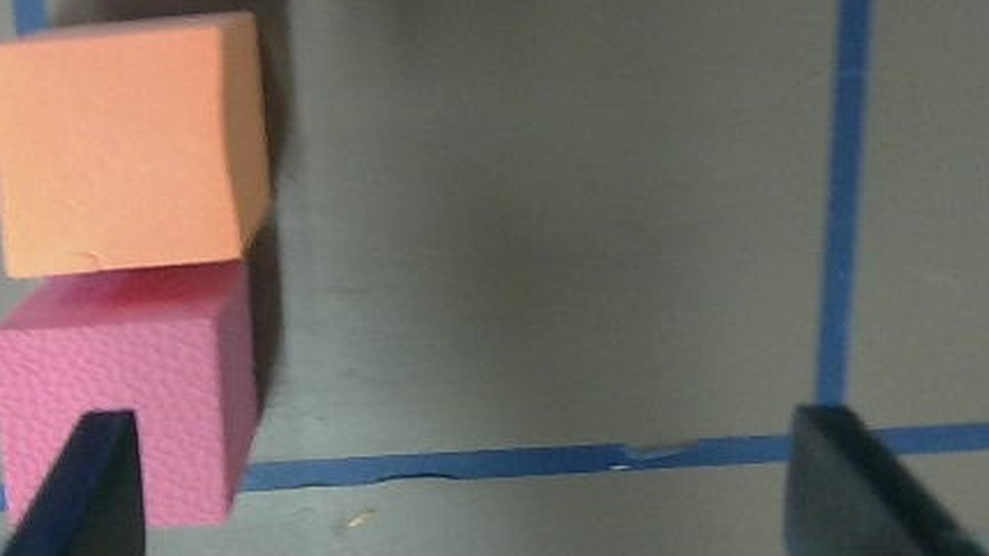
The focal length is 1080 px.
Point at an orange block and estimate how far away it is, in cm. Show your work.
Position in the image: (123, 125)
Edge pixels: (115, 23), (137, 267)
Apparent size = √((137 − 115)² + (267 − 23)²) = 245 px
Actual size ≈ 6.3 cm
Distance = focal length × actual size ÷ apparent size = 1080 × 6.3 ÷ 245 = 27.8 cm
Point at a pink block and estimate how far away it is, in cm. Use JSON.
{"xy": [148, 340], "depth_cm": 28.3}
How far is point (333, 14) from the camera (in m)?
0.317
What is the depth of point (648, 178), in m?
0.328
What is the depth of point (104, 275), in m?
0.319
